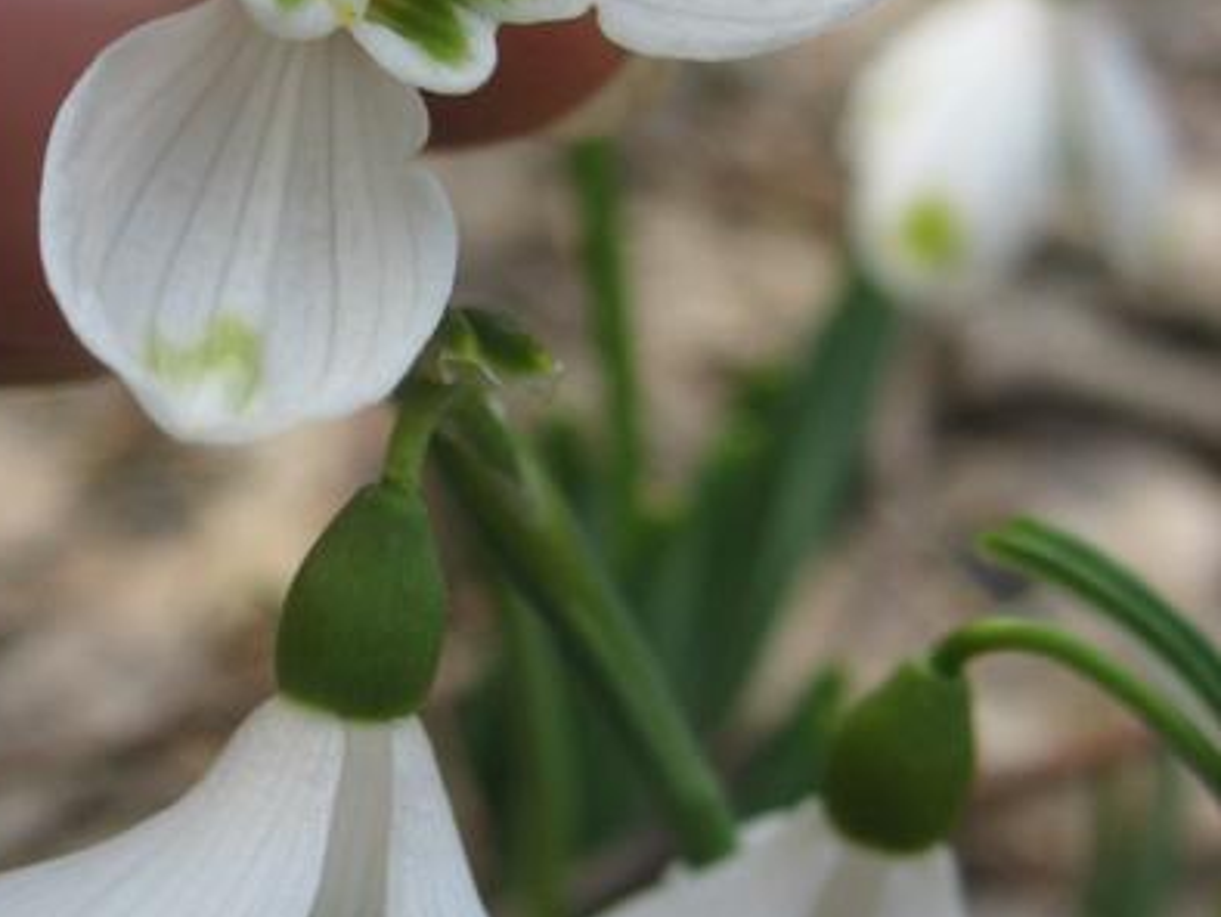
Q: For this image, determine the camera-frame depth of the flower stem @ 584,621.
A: Roughly 13.0 cm.
